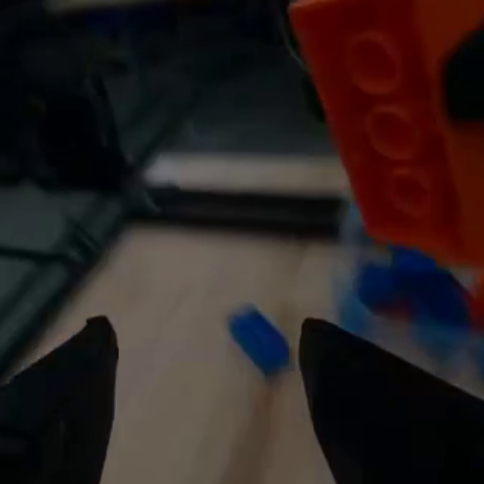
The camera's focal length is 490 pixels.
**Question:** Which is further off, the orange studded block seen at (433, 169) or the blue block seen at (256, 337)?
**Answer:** blue block

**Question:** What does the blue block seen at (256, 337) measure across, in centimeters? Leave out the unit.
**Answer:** 3.6

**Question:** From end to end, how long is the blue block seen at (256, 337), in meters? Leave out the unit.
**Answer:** 0.069

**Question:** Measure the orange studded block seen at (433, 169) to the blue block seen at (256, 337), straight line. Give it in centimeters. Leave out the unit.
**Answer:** 37.2

